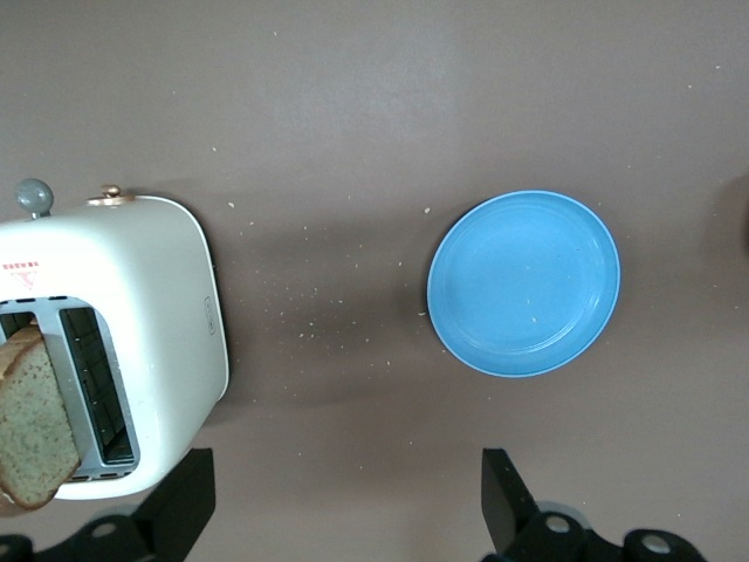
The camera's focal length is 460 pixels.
Considering the bread slice and the blue plate at pixel 523,283, which is closer to the gripper's fingertip position?

bread slice

State whether the fingertips appear to the right or left of the toaster in the image.

right

If the bread slice were slid to the toaster, which way would it move in the image, down or up?

up

To get to the toaster, which way along the depth axis does the blue plate at pixel 523,283 move, closer to the camera or farther from it?

closer

